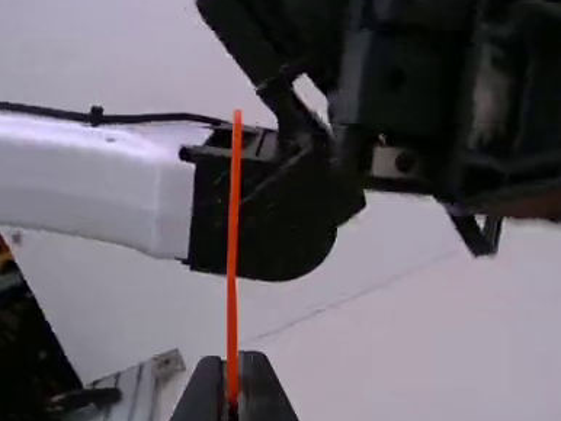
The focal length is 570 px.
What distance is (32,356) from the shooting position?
5.668ft

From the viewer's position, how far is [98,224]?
0.261 meters

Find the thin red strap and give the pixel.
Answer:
(233, 243)

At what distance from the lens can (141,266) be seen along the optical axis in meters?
0.830

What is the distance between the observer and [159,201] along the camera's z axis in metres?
0.252

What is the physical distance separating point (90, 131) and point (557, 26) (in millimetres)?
202

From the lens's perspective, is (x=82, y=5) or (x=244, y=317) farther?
(x=244, y=317)

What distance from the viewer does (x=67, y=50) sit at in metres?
0.746

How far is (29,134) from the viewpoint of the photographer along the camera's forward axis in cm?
25.7

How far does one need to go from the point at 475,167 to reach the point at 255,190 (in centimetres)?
11.1

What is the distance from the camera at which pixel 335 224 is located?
24.5cm

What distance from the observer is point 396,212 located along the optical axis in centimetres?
86.1

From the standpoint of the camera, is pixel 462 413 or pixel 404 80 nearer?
pixel 404 80

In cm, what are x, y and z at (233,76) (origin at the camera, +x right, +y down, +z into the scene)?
(-6.7, -18.7, 78.4)

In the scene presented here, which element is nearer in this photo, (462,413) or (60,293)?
(462,413)

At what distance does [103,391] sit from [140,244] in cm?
61.3

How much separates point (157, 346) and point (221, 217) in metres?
0.666

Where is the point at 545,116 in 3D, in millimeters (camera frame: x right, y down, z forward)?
(64, -23, 142)
